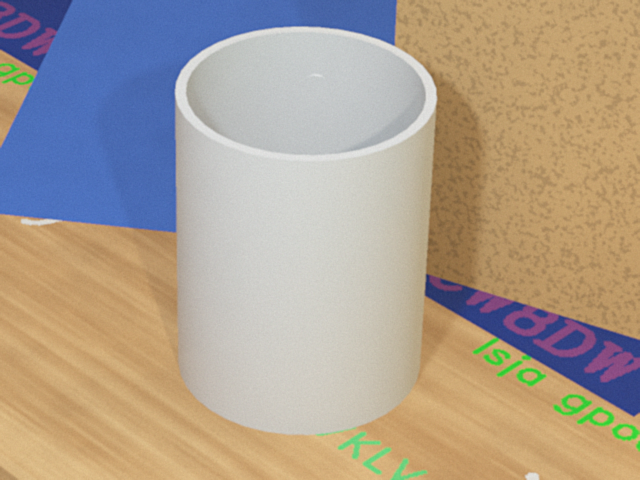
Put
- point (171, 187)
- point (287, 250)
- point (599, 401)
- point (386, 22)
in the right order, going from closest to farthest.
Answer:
point (287, 250) < point (599, 401) < point (171, 187) < point (386, 22)

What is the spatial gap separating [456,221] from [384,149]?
0.11m

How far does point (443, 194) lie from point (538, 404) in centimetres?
8.0

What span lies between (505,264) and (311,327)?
10.1cm

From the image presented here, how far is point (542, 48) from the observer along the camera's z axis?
71.8cm

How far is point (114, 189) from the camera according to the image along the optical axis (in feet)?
2.69

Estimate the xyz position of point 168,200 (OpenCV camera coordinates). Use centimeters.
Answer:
(-5.2, -1.4, 81.6)

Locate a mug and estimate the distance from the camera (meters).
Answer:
[302, 229], 0.670 meters

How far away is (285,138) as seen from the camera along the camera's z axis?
2.421 feet

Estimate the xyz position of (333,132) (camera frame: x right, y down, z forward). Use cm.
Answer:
(0.4, -3.4, 73.6)

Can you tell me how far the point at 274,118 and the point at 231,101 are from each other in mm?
18

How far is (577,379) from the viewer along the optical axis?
29.06 inches

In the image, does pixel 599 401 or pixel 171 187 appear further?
pixel 171 187

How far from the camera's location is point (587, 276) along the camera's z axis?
2.471 feet

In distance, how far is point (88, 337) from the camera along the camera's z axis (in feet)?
2.46

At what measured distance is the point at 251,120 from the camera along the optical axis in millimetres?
730

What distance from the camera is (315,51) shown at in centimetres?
72.1

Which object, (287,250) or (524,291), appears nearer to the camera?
(287,250)
